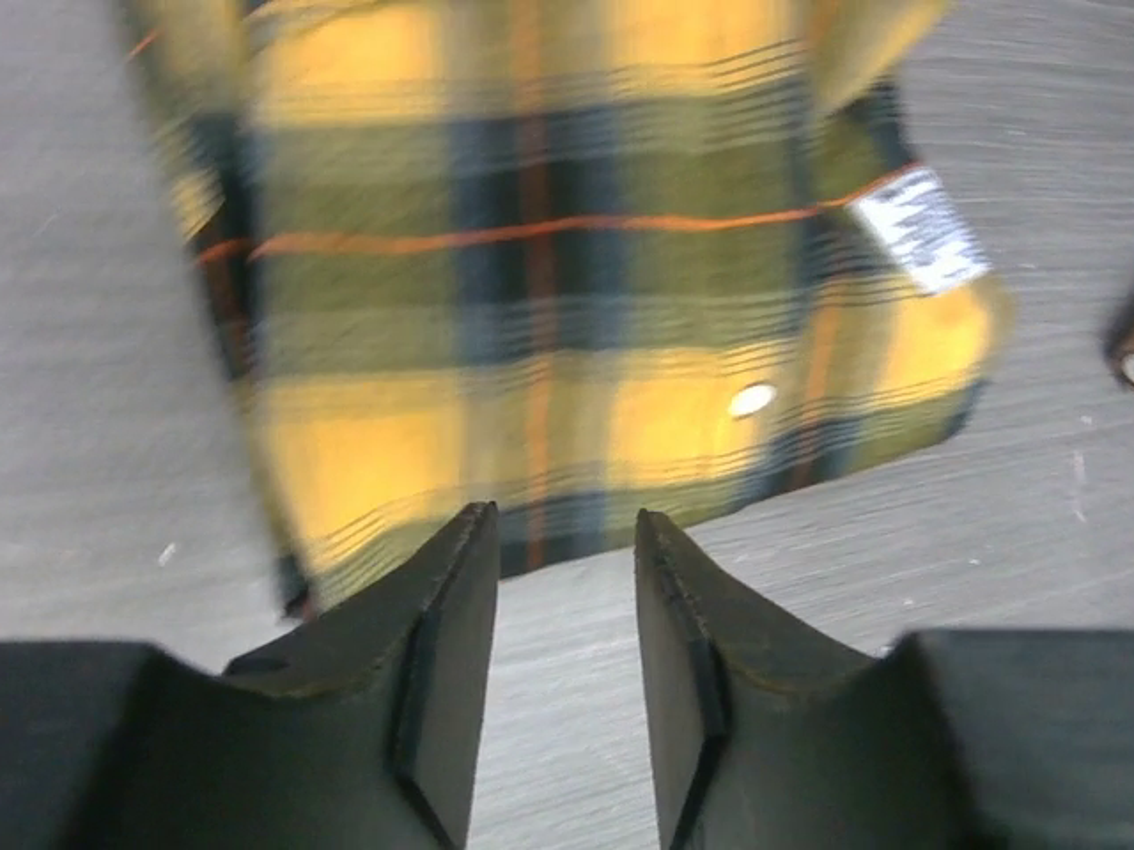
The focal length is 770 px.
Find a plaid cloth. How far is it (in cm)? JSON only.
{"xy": [578, 314], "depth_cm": 21.6}
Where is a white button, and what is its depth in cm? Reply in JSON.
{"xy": [755, 397], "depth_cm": 25.0}
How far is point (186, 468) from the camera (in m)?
0.245
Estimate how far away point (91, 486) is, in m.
0.235
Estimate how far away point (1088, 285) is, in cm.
39.3
